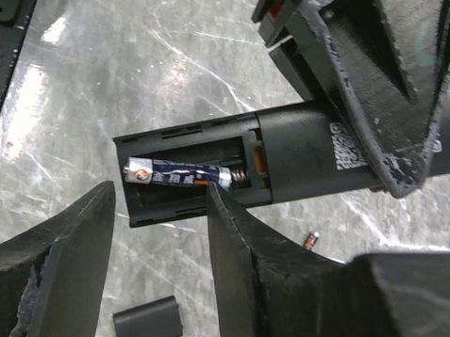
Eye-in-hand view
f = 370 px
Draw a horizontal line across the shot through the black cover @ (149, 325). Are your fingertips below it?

no

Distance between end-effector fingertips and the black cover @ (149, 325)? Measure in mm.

about 247 mm

